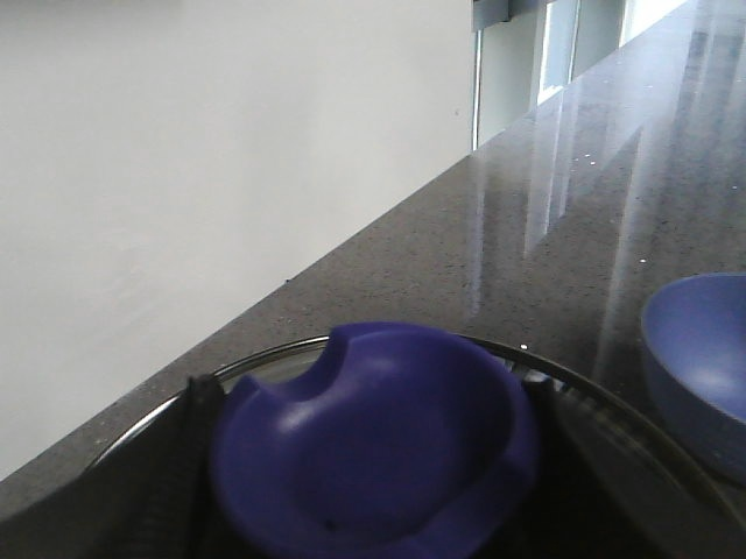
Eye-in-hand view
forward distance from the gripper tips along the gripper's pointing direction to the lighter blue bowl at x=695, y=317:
0.228 metres
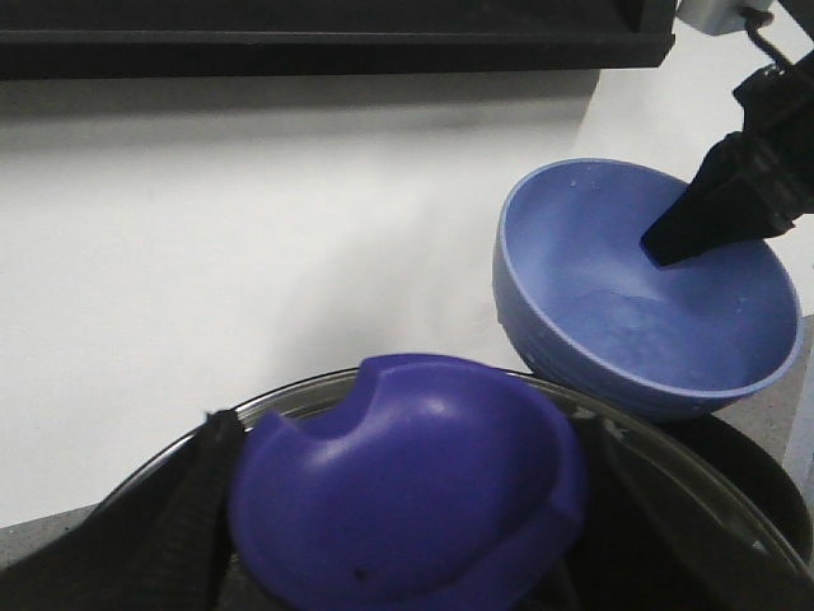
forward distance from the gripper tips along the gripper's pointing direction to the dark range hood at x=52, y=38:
0.230 metres
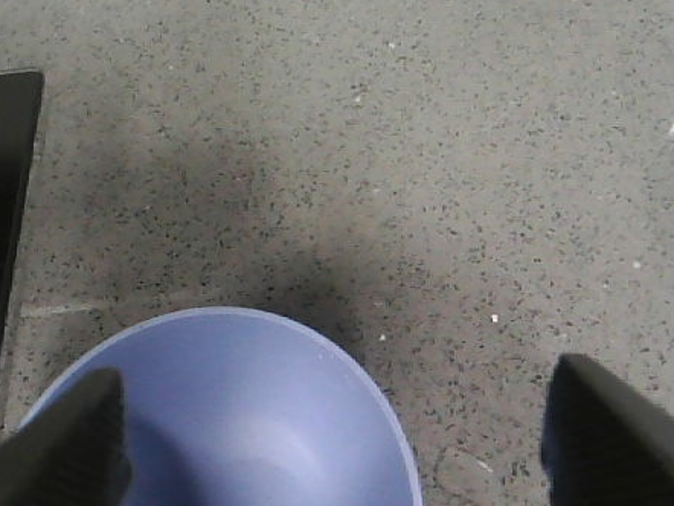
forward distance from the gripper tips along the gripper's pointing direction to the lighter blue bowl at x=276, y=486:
0.153 metres
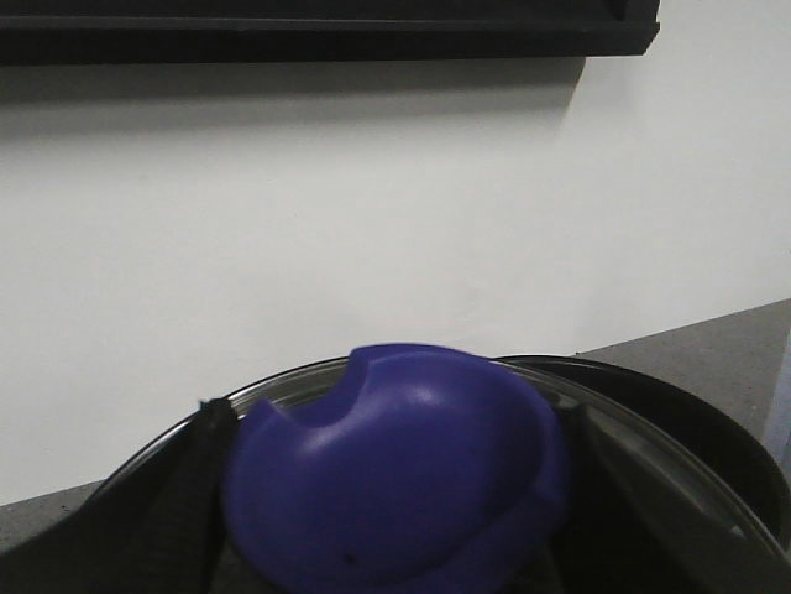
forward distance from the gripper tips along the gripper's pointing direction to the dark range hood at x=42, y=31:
0.229 metres
